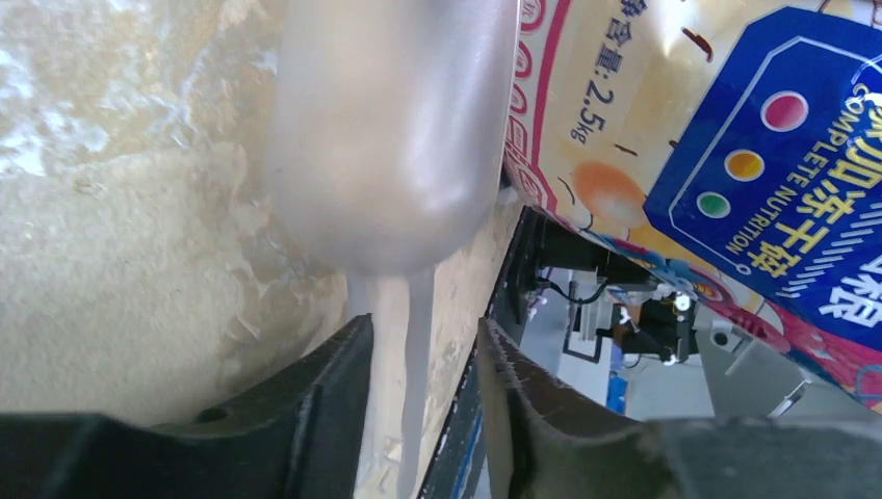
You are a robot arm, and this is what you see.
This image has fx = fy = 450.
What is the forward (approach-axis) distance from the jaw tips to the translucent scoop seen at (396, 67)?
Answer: 5.3 cm.
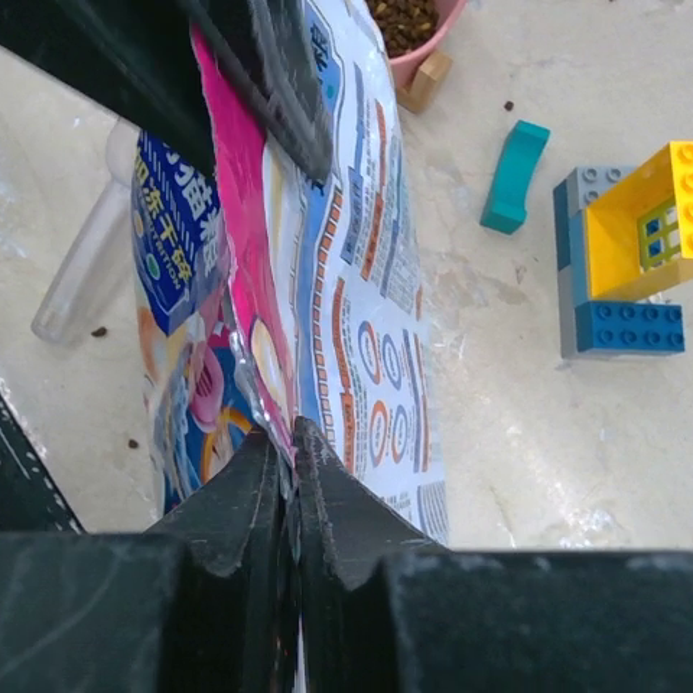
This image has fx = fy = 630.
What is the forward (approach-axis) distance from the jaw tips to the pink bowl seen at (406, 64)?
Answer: 34.6 cm.
